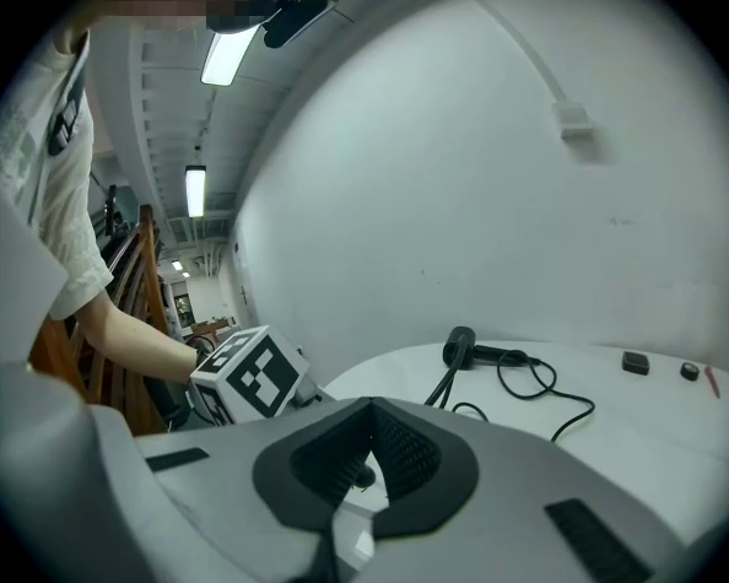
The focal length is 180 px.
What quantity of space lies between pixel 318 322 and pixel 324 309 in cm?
14.1

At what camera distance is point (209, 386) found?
0.336 ft

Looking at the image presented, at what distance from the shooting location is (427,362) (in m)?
0.438

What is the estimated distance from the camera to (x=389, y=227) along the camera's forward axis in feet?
2.227

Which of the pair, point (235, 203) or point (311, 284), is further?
point (235, 203)

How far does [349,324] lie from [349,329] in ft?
0.100

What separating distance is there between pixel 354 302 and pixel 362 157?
65.4cm

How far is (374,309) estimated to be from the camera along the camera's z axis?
2.680 feet

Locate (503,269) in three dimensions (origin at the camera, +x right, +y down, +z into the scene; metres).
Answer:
(0.380, -0.065, 0.436)

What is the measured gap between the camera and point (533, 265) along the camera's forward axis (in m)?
0.378

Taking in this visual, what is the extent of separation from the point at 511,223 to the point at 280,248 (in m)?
1.481

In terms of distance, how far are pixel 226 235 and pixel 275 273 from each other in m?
2.769

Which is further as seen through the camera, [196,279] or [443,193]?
[196,279]

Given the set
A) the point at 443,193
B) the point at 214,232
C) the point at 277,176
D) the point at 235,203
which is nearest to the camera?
the point at 443,193

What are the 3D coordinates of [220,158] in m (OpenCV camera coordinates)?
(-1.566, -1.463, 1.501)

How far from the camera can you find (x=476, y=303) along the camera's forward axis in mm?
506

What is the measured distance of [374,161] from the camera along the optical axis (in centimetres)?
65.7

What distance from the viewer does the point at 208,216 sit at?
235.8cm

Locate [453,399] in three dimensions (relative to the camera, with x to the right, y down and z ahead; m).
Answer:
(0.167, 0.202, 0.295)

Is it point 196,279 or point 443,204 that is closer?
point 443,204

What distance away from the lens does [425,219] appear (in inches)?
22.63

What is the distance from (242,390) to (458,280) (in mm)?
580

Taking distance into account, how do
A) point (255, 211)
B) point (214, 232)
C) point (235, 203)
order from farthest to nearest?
point (214, 232) > point (235, 203) > point (255, 211)
